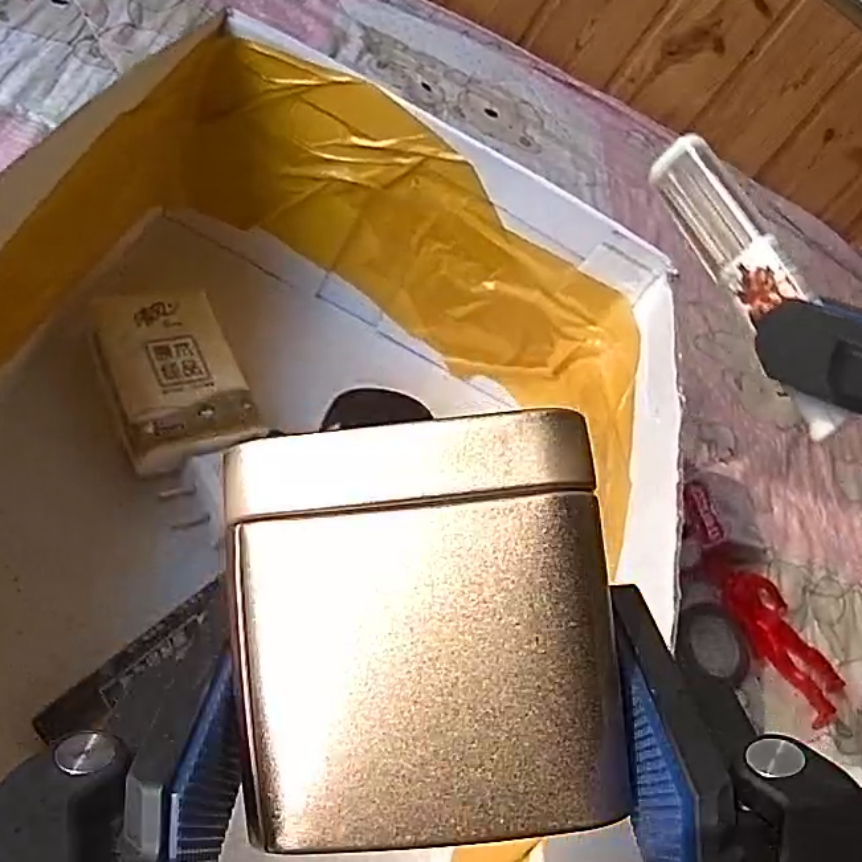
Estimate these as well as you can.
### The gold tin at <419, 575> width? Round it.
~4 centimetres

